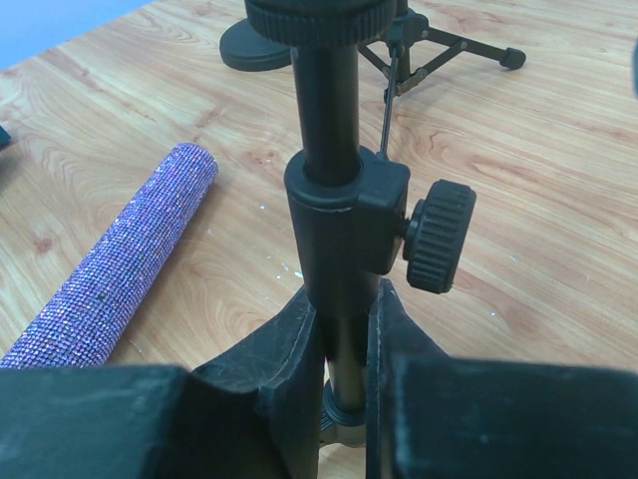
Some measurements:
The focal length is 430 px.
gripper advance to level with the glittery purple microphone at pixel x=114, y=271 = 0.055 m
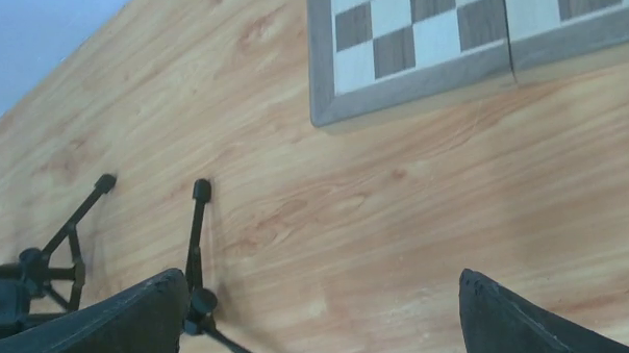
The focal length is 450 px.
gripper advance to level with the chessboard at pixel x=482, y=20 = 0.191 m
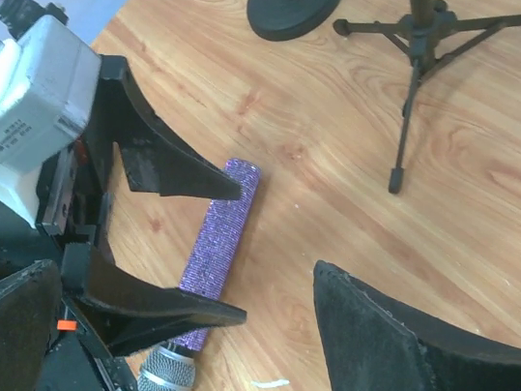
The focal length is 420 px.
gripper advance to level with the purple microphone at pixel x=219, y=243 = 0.149 m
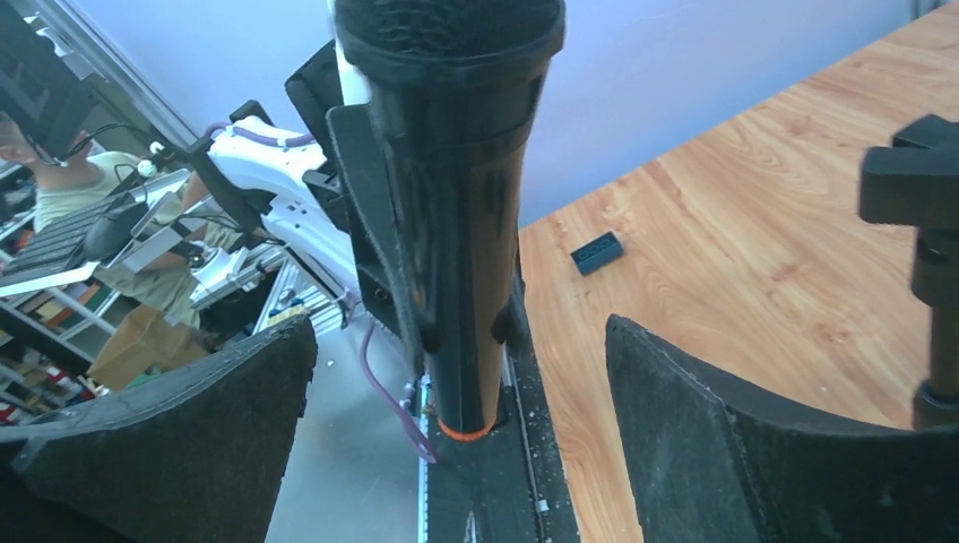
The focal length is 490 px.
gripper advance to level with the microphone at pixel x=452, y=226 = 0.013 m
